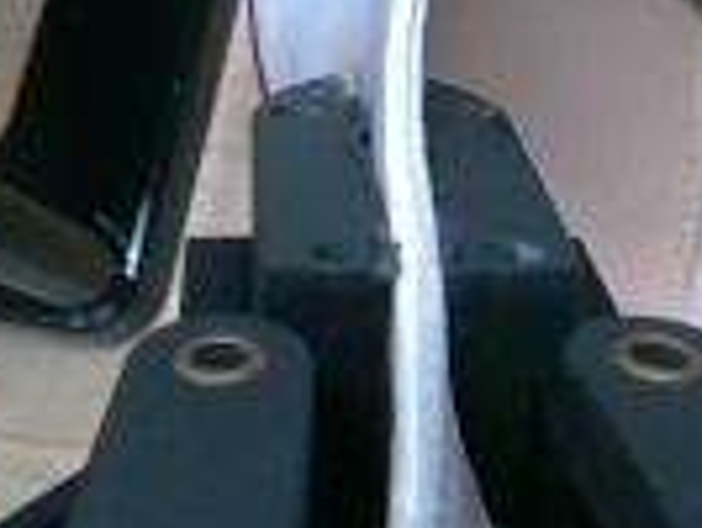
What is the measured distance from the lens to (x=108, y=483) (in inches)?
2.48

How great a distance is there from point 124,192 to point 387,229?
0.451ft

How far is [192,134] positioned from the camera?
22.2 cm

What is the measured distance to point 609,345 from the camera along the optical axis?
77 mm

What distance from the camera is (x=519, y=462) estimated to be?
86 millimetres

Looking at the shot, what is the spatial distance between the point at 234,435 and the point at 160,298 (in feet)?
0.507

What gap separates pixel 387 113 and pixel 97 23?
148 mm

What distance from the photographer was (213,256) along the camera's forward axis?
3.65 inches

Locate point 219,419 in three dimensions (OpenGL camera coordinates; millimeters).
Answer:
(-8, -9, -69)

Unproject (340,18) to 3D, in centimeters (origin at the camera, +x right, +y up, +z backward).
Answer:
(-0.1, 2.7, -12.3)

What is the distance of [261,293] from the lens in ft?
0.268

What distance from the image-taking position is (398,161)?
0.299 ft

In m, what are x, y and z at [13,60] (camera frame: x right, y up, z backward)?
(-0.074, 0.044, -0.243)

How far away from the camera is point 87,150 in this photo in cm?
22.1

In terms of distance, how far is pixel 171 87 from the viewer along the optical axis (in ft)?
0.719

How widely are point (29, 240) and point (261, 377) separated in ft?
0.402
